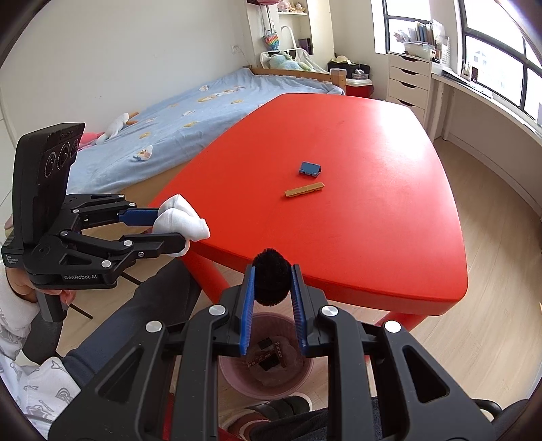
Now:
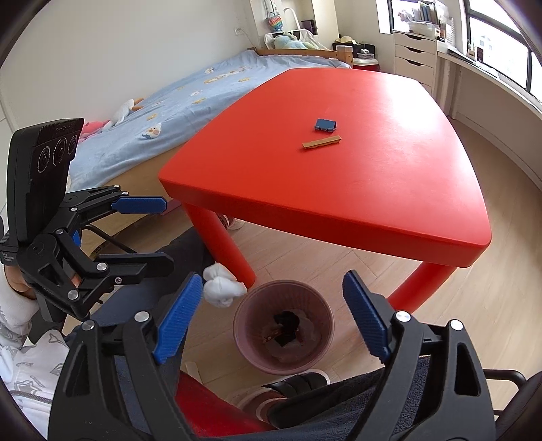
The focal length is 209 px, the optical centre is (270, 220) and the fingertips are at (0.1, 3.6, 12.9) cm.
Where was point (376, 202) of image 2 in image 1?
[351, 260]
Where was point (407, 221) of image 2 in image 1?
[378, 280]
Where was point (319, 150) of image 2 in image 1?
[301, 199]
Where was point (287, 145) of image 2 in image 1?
[270, 191]
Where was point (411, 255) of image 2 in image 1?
[381, 307]
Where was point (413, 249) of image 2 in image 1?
[383, 304]
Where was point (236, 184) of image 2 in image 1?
[219, 233]
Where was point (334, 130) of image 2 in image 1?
[318, 175]
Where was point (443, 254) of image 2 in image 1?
[414, 307]
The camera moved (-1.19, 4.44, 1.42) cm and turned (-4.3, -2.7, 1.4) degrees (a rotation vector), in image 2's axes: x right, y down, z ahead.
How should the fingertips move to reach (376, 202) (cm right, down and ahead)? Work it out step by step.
Match in image 1: (351, 260)
Lens distortion: too large to triangulate
Estimated depth: about 20.0 cm
Right of the camera: about 11.2 cm
Down from the camera: about -1.9 cm
From the fingertips = (right, down, depth) - fingertips = (11.2, -1.9, 20.0) - (0.1, 3.6, 12.9) = (11.1, -5.5, 7.1) cm
Between the fingers? no
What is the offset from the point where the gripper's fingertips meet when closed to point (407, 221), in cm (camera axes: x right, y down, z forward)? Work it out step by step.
Match in image 1: (378, 280)
Lens distortion: too large to triangulate
Estimated depth: about 17.7 cm
Right of the camera: about 13.7 cm
Down from the camera: about 0.1 cm
From the fingertips = (right, down, depth) - fingertips = (13.7, 0.1, 17.7) - (0.1, 3.6, 12.9) = (13.6, -3.5, 4.8) cm
Between the fingers? no
